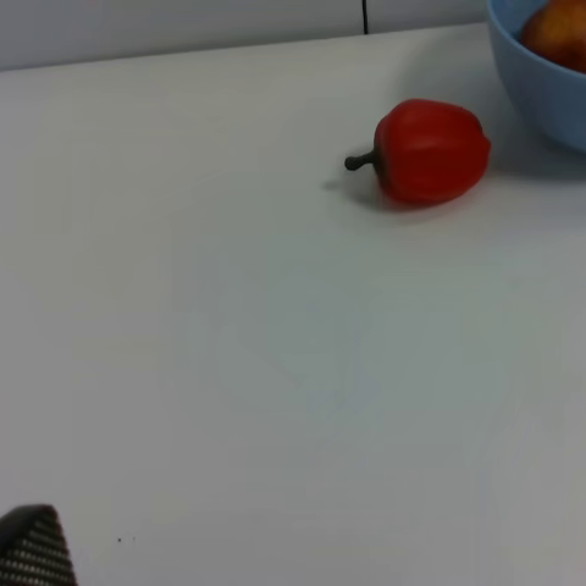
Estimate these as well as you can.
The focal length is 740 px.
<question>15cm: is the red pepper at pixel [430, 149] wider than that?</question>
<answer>No.</answer>
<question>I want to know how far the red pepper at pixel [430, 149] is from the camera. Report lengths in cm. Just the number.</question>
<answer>47.4</answer>
